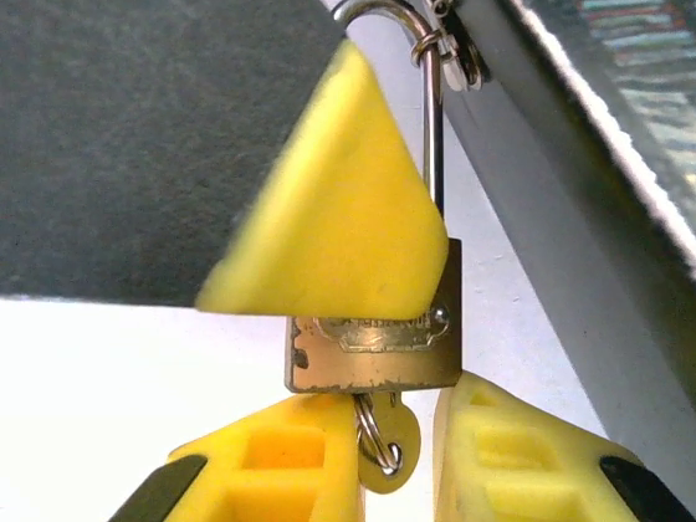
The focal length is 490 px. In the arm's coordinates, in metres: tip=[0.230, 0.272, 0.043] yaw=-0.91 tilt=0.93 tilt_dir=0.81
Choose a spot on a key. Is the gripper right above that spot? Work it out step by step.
Key: at (395, 459)
Where the gripper would land: (402, 403)
Offset right in the picture: about 0.000 m
Offset up in the picture: about -0.010 m
Picture right, in the arm's axes = (cos(yaw), sin(yaw)) = (cos(-0.91), sin(-0.91)) = (0.614, -0.790)
Picture up, in the arm's axes = (-sin(yaw), cos(yaw)) = (0.790, 0.614)
Move = offset right * picture right + offset up * picture up = 0.000 * (0.614, -0.790) + (-0.010) * (0.790, 0.614) = (-0.008, -0.006) m
Target = tip + move = (0.230, 0.272) + (-0.008, -0.006) = (0.222, 0.266) m
Distance to move = sqrt((-0.008)^2 + (-0.006)^2) = 0.010 m
Lined up (within 0.02 m)? 0.010 < 0.02, so yes
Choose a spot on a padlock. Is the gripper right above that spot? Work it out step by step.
Padlock: at (373, 359)
Where the gripper would land: (402, 403)
Offset right in the picture: about -0.001 m
Offset up in the picture: about 0.004 m
Picture right, in the arm's axes = (cos(yaw), sin(yaw)) = (cos(-0.91), sin(-0.91)) = (0.614, -0.790)
Picture up, in the arm's axes = (-sin(yaw), cos(yaw)) = (0.790, 0.614)
Move = offset right * picture right + offset up * picture up = -0.001 * (0.614, -0.790) + 0.004 * (0.790, 0.614) = (0.003, 0.003) m
Target = tip + move = (0.230, 0.272) + (0.003, 0.003) = (0.233, 0.275) m
Distance to move = sqrt(0.003^2 + 0.003^2) = 0.004 m
Lined up (within 0.02 m)? 0.004 < 0.02, so yes
